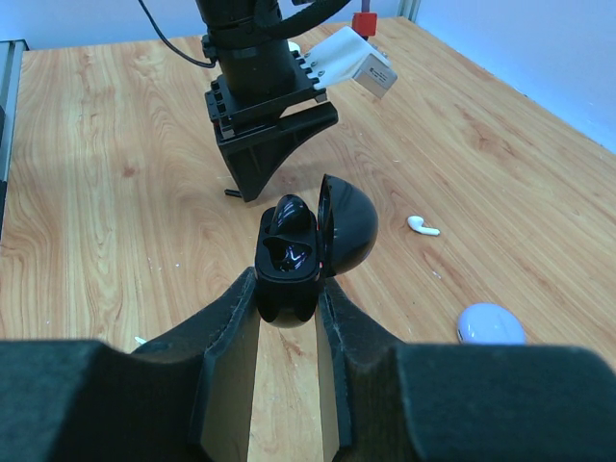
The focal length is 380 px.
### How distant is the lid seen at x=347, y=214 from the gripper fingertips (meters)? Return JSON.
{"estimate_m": 0.046}

